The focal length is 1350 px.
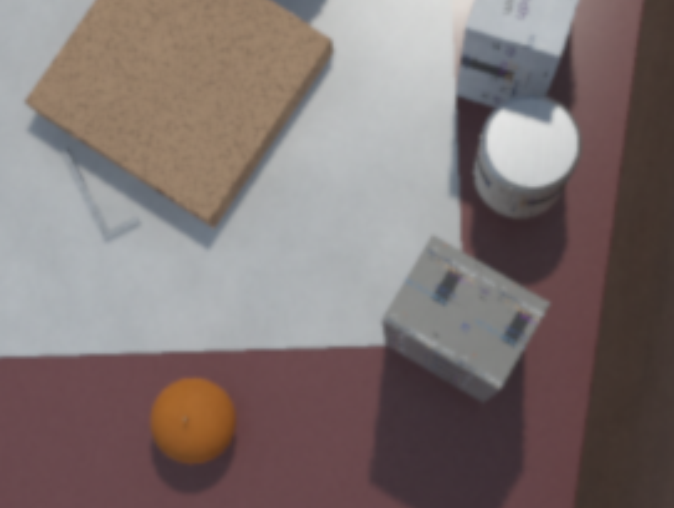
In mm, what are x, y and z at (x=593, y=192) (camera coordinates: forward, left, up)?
(1096, -209, 49)

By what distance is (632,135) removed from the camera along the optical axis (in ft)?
4.56

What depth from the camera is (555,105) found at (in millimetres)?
996

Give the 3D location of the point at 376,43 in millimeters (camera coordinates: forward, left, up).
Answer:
(1122, -33, 174)

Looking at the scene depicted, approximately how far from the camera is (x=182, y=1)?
3.606ft

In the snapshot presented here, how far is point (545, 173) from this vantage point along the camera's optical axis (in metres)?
0.99

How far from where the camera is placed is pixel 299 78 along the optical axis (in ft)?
3.56

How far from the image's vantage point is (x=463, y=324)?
2.946ft

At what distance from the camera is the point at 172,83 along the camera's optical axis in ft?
3.57

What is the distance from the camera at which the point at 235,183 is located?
1075 millimetres

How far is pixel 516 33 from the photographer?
0.94 metres
